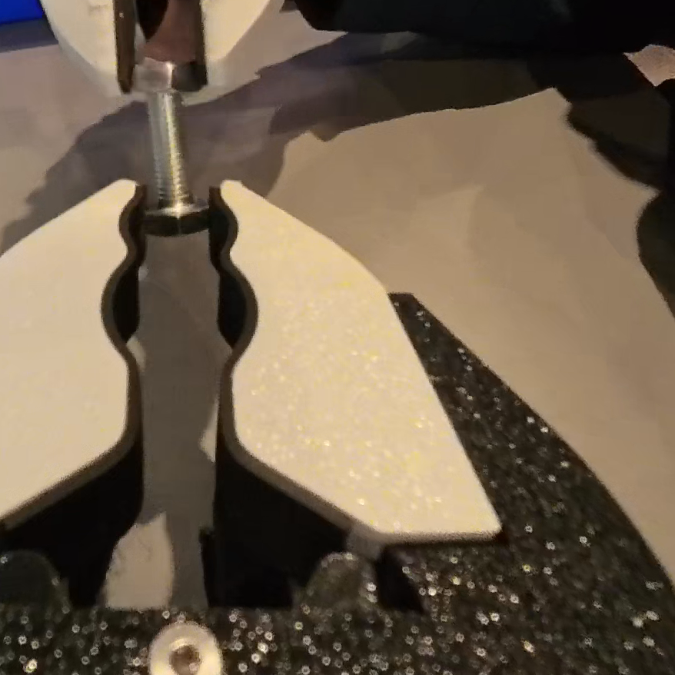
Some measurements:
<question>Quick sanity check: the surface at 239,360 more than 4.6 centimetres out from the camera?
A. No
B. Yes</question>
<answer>B</answer>
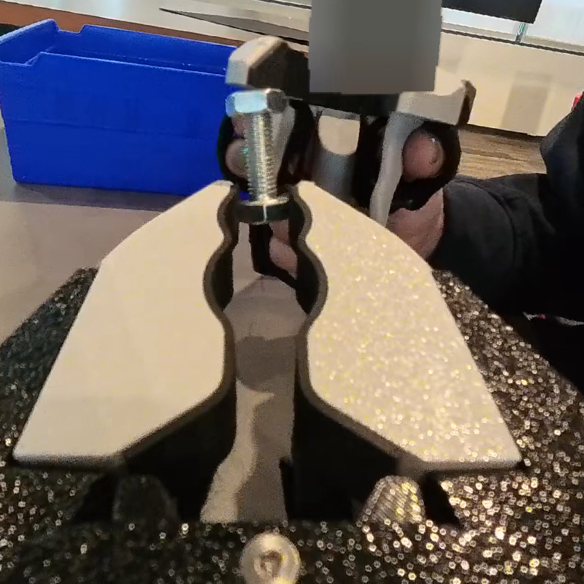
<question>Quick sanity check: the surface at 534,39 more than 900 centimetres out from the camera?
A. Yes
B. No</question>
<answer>B</answer>
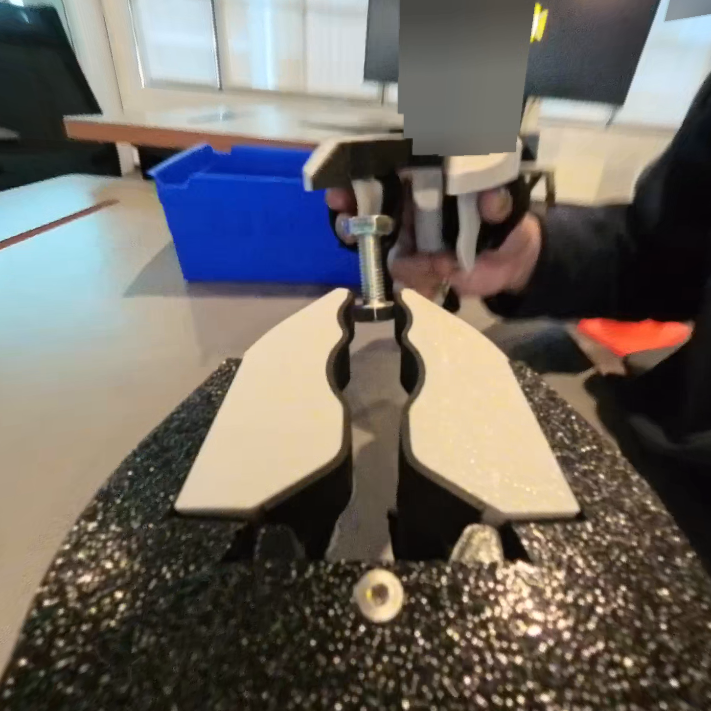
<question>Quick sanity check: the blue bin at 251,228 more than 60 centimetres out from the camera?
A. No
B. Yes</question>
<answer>A</answer>
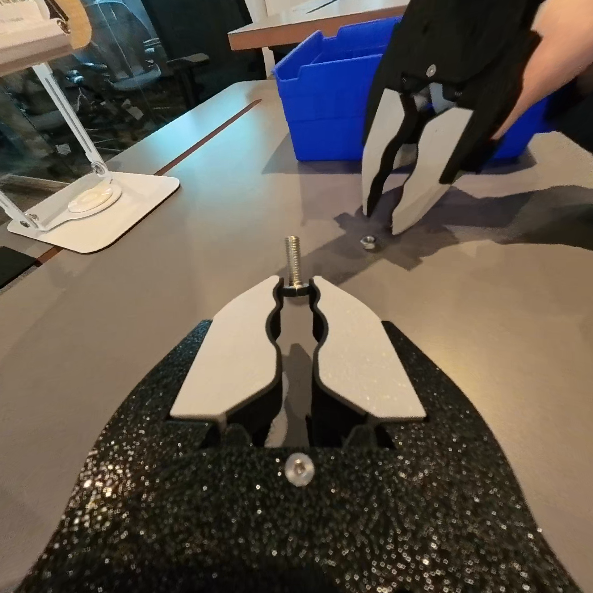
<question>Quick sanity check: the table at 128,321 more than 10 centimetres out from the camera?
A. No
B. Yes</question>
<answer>B</answer>
